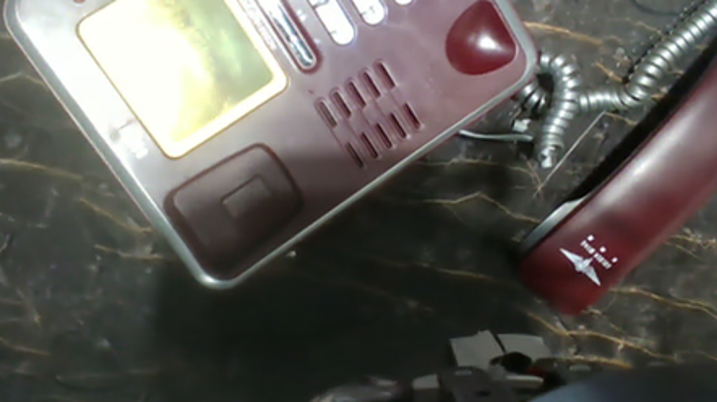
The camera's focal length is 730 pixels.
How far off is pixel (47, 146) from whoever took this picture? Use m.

0.403 metres

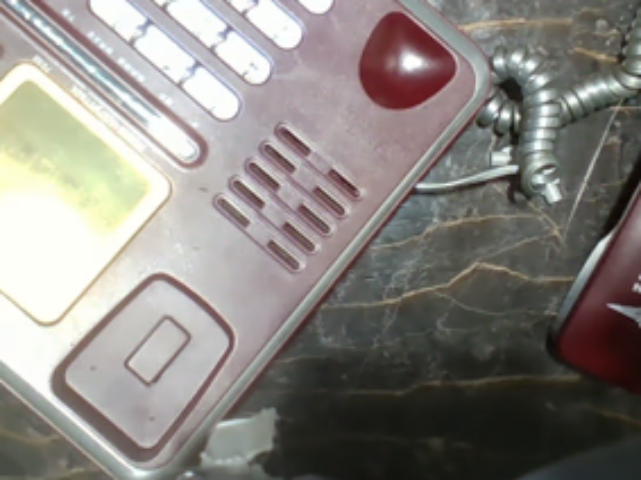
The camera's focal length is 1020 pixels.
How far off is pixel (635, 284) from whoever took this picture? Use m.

0.395 metres

